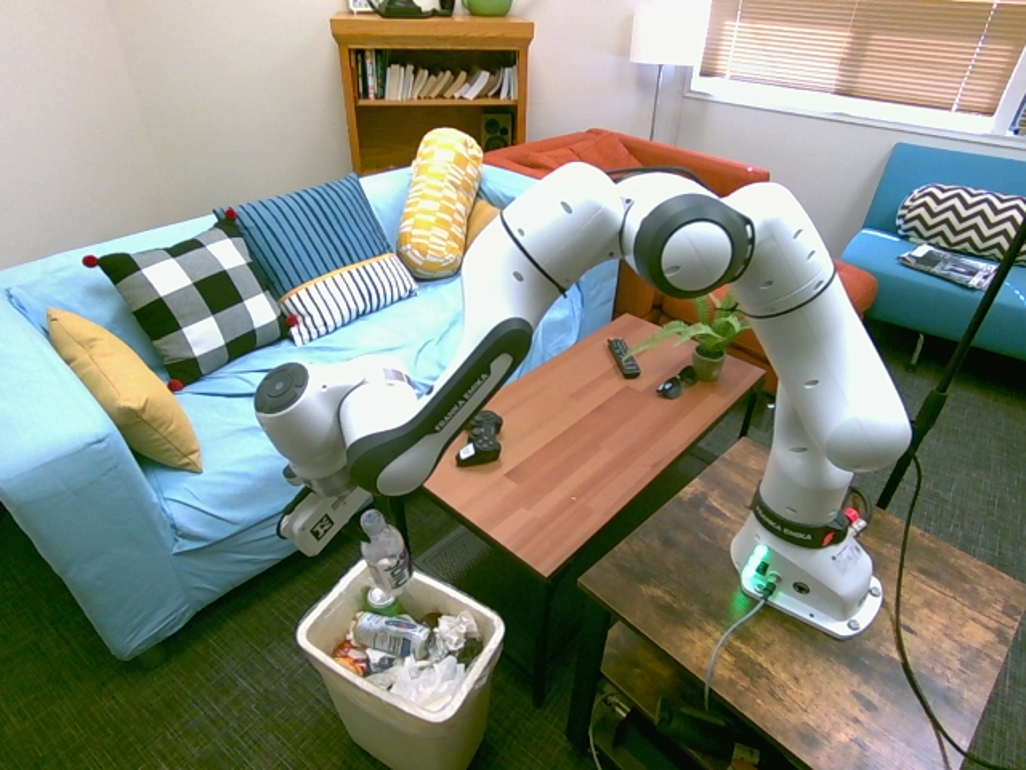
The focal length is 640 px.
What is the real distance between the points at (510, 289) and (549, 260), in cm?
4.9
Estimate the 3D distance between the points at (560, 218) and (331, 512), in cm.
48.4
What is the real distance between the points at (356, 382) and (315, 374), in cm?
4.7
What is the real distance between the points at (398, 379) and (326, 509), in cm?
21.8
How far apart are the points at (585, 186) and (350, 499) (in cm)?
51.1
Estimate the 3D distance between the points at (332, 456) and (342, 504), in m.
0.12
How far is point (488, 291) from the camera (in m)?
0.66
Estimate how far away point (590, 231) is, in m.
0.65
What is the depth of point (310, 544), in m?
0.83
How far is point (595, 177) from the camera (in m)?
0.65
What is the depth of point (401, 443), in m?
0.67
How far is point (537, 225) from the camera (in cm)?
64.7
